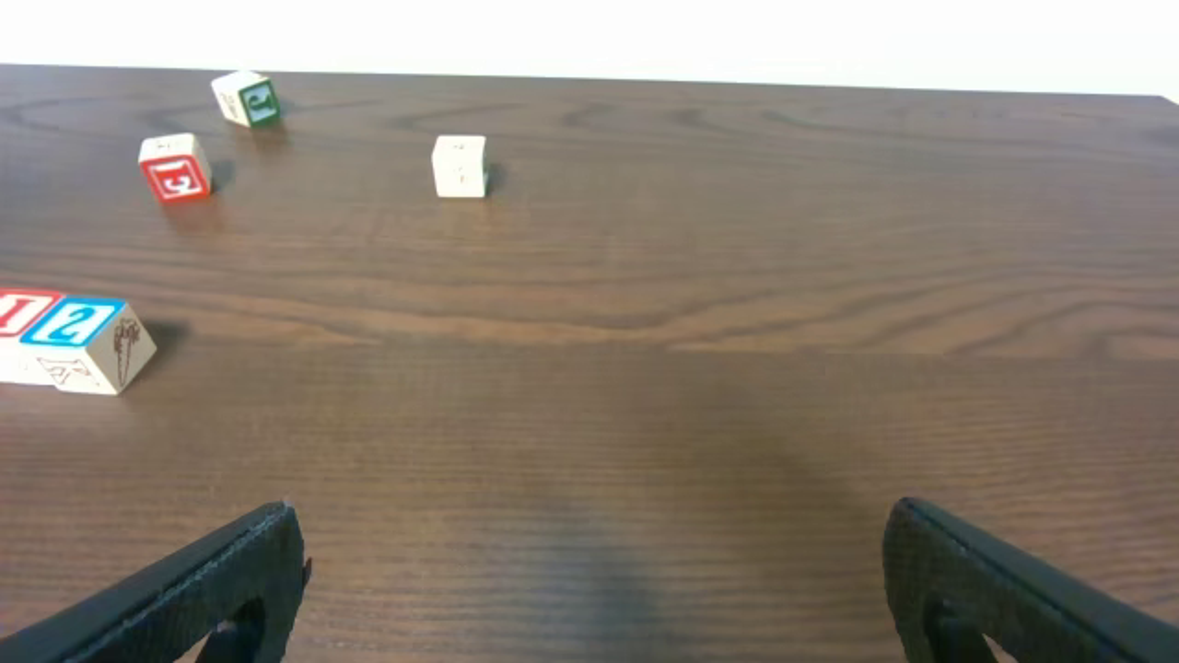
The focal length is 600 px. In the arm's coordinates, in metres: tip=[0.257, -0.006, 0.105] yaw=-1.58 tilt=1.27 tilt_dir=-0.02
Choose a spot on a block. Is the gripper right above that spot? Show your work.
Block: pixel (87, 341)
Spot straight below the gripper: below the picture
Offset right in the picture: about -0.206 m
Offset up in the picture: about 0.132 m
Picture right, in the arm's axes = (cos(yaw), sin(yaw)) = (cos(-1.58), sin(-1.58)) = (-0.009, -1.000)
Picture up, in the arm's axes = (-sin(yaw), cos(yaw)) = (1.000, -0.009)
Move = offset right * picture right + offset up * picture up = -0.206 * (-0.009, -1.000) + 0.132 * (1.000, -0.009) = (0.134, 0.205) m
Target = tip + move = (0.257, -0.006) + (0.134, 0.205) = (0.391, 0.199) m
Distance to move = sqrt(0.134^2 + 0.205^2) = 0.245 m
Lined up (within 0.02 m)? 0.245 >= 0.02, so no
